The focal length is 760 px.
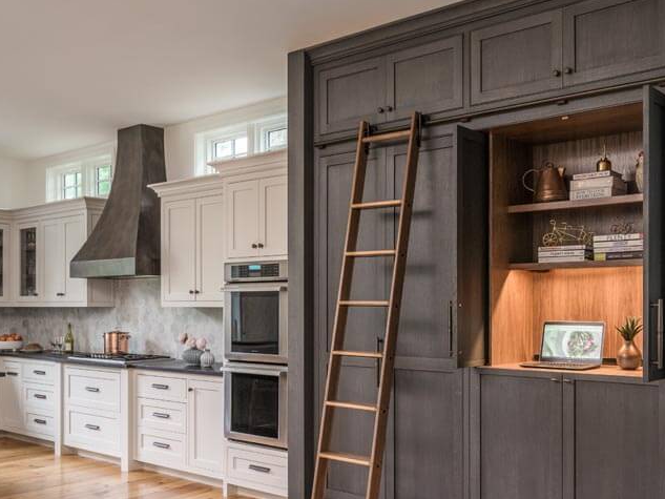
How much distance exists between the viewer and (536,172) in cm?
406

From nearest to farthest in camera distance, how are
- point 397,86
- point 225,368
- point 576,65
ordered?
1. point 576,65
2. point 397,86
3. point 225,368

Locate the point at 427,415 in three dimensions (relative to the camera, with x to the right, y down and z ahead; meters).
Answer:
(0.50, 0.89, 3.99)

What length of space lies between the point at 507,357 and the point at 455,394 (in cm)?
34

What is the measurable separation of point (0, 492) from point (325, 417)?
9.14ft

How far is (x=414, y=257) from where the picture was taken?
13.4ft

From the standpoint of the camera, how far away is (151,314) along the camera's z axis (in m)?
6.85

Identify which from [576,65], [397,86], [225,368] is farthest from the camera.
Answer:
[225,368]

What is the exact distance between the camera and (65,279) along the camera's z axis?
730 cm

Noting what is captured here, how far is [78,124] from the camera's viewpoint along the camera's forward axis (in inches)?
265

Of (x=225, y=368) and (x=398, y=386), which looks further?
(x=225, y=368)

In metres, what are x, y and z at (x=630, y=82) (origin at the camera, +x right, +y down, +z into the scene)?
(1.33, -0.74, 3.38)

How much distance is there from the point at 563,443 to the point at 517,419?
0.26 m

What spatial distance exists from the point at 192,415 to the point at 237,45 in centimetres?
259

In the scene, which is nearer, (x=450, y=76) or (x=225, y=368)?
(x=450, y=76)

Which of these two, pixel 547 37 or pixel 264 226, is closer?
pixel 547 37

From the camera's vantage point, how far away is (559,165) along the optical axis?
4060mm

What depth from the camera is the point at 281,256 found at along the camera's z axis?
16.2 feet

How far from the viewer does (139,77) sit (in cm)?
535

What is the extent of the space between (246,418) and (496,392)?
6.21 ft

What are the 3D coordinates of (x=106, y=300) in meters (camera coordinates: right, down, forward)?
(-2.10, 0.49, 7.14)

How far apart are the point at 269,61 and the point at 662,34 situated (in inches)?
99.0

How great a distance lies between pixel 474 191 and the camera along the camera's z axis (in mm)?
3839
